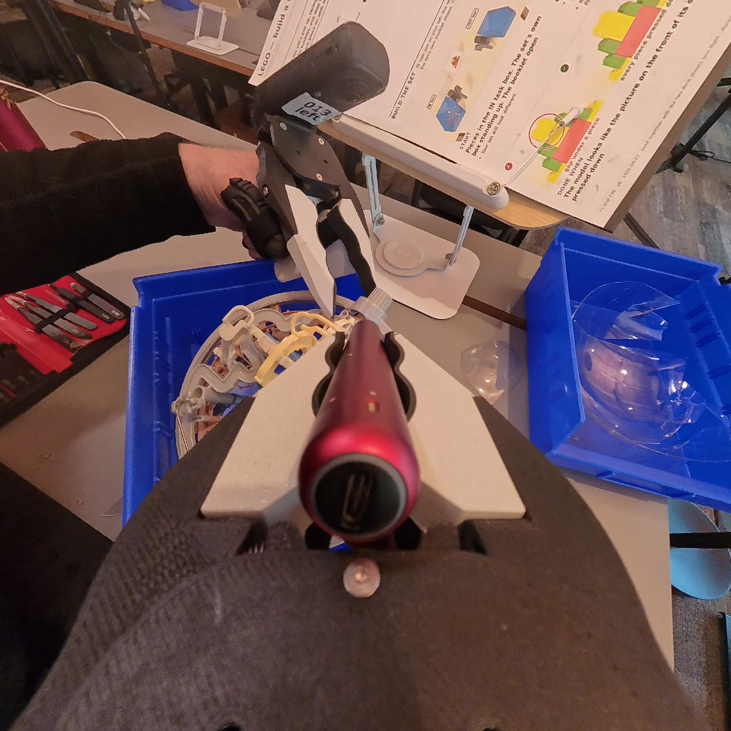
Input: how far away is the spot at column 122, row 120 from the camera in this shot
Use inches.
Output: 23.9 in
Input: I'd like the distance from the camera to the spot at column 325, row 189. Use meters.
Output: 0.264 m
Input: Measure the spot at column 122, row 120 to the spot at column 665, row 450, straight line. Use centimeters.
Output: 103.0 cm
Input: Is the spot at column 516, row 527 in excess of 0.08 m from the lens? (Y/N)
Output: N
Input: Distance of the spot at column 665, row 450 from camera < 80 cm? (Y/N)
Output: Y
